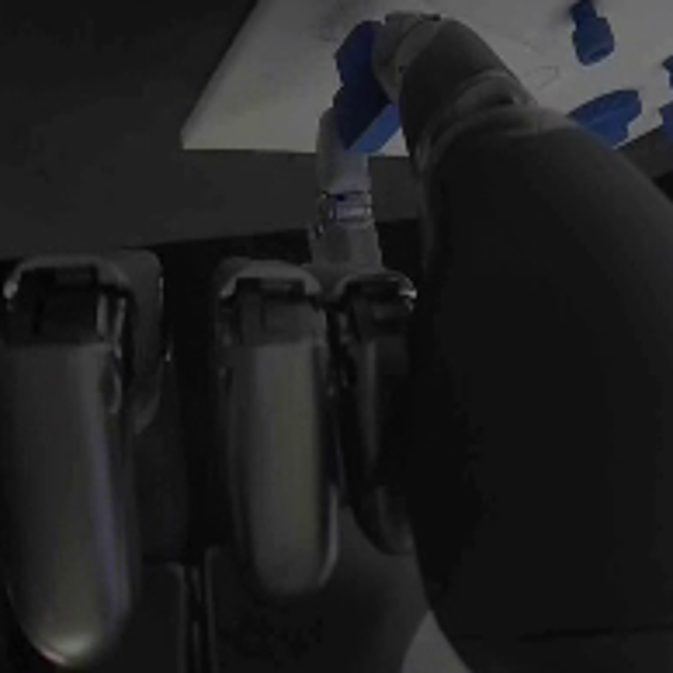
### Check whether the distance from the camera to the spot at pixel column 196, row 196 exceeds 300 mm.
No

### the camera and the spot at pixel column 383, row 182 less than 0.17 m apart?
No

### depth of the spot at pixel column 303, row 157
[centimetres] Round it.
24 cm

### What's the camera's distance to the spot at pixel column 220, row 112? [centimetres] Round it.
17 cm

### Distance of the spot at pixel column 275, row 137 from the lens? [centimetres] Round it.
20 cm

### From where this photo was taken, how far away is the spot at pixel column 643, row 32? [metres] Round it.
0.14 m

